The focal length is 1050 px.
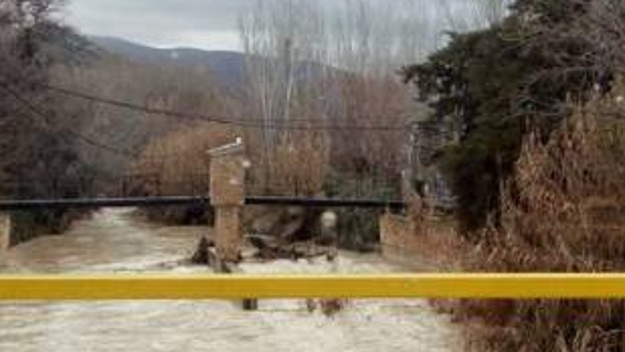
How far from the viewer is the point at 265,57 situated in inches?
1271

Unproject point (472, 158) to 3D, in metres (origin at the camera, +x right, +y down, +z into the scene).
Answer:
(2.32, -0.25, 15.12)

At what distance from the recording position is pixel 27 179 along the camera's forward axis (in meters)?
22.8

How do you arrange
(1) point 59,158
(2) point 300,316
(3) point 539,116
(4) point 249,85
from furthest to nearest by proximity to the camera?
(4) point 249,85 → (1) point 59,158 → (2) point 300,316 → (3) point 539,116

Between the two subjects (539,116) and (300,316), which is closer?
(539,116)

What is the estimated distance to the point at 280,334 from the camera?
14314mm

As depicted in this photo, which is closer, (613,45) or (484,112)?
(613,45)

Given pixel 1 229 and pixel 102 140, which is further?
pixel 102 140

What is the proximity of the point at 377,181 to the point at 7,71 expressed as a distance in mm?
10437

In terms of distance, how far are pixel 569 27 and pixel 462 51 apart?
615 centimetres

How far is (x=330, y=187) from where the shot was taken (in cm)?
2088

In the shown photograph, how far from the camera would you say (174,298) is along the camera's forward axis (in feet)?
6.37

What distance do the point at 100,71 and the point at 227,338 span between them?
57.7 feet

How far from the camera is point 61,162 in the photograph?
2312 cm

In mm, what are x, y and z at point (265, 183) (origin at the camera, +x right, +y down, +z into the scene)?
(-879, 138, 20797)

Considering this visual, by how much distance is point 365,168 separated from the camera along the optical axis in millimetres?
21742

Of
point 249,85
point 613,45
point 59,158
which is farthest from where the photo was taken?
point 249,85

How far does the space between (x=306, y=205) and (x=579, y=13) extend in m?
10.1

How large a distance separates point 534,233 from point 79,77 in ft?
66.5

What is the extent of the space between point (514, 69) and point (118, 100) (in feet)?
47.0

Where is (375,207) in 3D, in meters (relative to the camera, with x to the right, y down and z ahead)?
(1.15, 0.57, 19.07)

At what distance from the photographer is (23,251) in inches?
867

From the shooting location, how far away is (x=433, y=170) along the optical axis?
17.9 m
